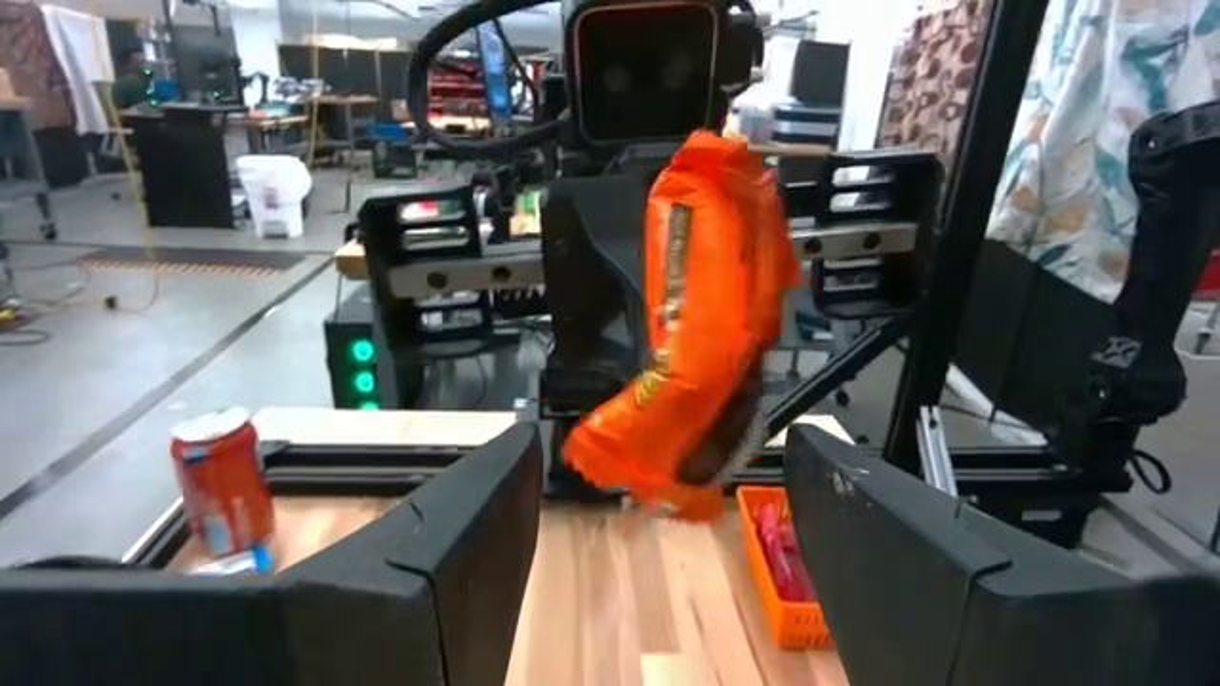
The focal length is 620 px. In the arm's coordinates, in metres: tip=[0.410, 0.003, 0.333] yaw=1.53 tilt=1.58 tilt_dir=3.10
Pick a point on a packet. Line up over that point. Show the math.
Packet: pixel (687, 307)
Where the gripper would land: below the image
Gap right in the image ~ 0.004 m
Gap up in the image ~ 0.020 m
Image right, in the arm's axes = (cos(yaw), sin(yaw)) = (cos(1.53), sin(1.53)) = (0.041, 0.999)
Image up, in the arm's axes = (-sin(yaw), cos(yaw)) = (-0.999, 0.041)
Move = gap right * image right + gap up * image up = 0.004 * (0.041, 0.999) + 0.020 * (-0.999, 0.041) = (-0.020, 0.005) m
Goal = tip + move = (0.410, 0.003) + (-0.020, 0.005) = (0.390, 0.008) m
Distance to move = sqrt((-0.020)**2 + 0.005**2) = 0.021 m
Lined up already (within 0.02 m)? 0.021 >= 0.02, so no
